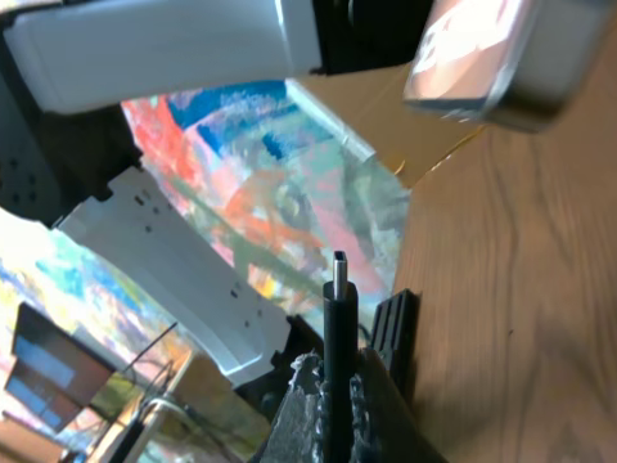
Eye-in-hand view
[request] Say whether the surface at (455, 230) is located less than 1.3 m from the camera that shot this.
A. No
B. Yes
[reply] B
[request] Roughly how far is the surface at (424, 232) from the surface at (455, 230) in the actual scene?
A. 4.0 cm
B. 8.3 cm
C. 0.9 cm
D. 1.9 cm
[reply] B
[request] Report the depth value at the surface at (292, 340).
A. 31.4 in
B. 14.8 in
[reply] B
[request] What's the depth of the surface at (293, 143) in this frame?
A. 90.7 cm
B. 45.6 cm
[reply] A
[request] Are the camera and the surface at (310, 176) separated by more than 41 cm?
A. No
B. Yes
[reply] B
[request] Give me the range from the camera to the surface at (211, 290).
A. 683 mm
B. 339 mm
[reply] B
